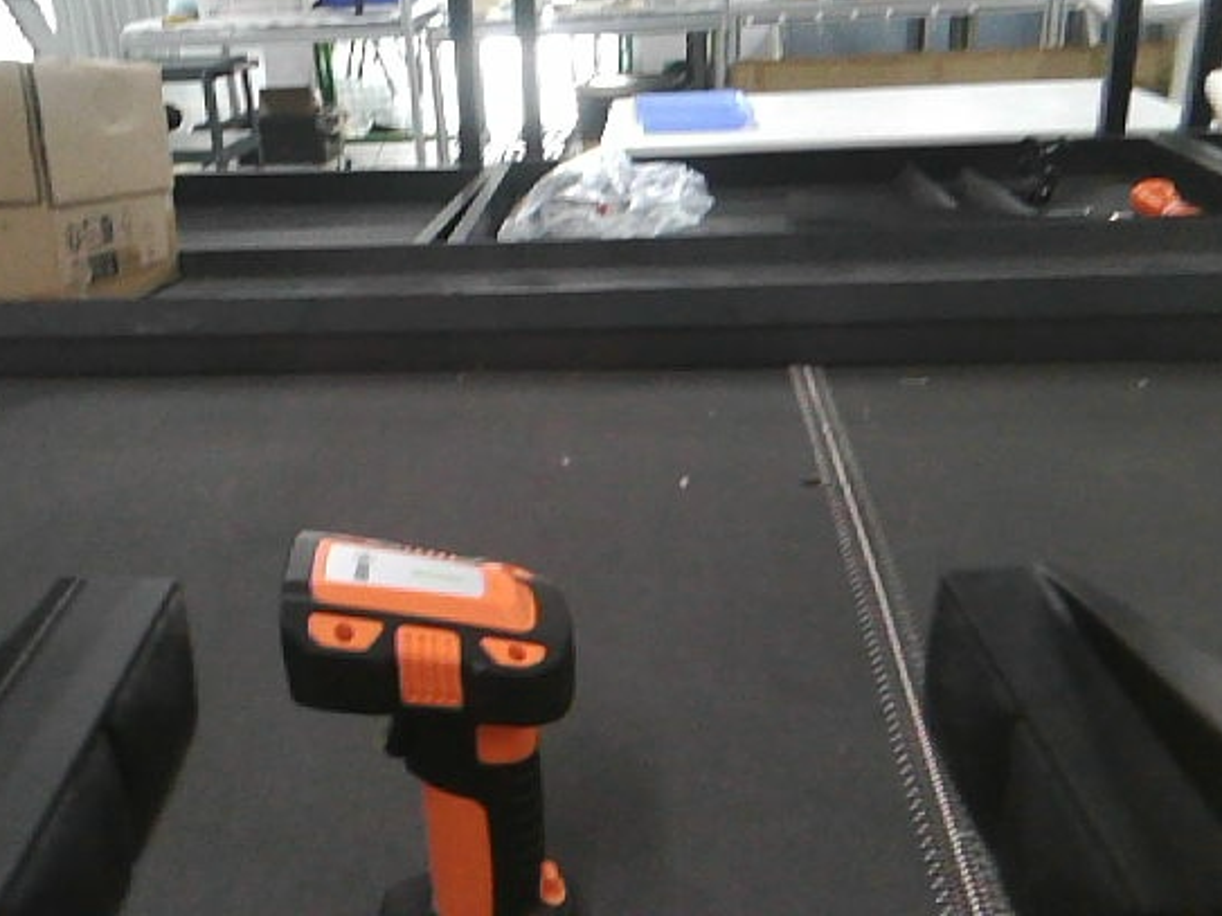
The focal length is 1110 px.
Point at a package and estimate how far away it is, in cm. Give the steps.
Position in the image: (599, 196)
Endpoints: (526, 195), (706, 191)
Apparent span = √((706 - 526)² + (195 - 191)²) = 180 px
Physical span ≈ 29.5 cm
Distance from the camera = focal length · physical span / apparent span = 1110 · 29.5 / 180 = 181.9 cm
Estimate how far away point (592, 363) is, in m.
1.01
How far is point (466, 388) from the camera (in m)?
0.99
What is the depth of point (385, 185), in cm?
211.4
